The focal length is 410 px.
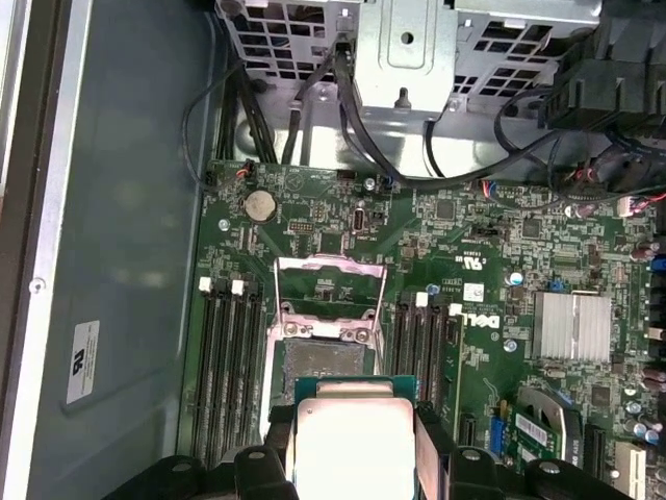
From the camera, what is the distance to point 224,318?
268 mm

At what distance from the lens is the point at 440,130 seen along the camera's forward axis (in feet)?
0.963

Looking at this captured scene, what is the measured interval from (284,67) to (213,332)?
0.181 m

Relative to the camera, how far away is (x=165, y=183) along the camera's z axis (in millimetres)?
225

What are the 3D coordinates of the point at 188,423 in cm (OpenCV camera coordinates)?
(-9.2, 10.9, 26.5)

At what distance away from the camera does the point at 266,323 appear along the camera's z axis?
0.885 feet

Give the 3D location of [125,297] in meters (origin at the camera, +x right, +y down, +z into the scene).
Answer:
(-0.095, 0.020, 0.191)

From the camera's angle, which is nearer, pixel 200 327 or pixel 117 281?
pixel 117 281

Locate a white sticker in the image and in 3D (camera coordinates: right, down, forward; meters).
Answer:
(84,359), at (-0.098, 0.042, 0.162)

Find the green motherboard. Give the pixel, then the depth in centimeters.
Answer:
(313, 208), 27.7 centimeters

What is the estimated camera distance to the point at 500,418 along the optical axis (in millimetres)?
260

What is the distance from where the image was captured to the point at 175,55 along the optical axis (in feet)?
0.726

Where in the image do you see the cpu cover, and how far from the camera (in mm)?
(328, 267), 274 mm

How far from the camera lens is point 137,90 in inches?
7.31

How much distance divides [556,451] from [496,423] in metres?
0.063

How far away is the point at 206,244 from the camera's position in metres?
0.275

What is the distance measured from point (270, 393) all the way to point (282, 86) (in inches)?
8.41

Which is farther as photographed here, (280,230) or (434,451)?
(280,230)

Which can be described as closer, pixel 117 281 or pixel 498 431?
pixel 117 281

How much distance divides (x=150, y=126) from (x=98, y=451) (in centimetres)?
15.1
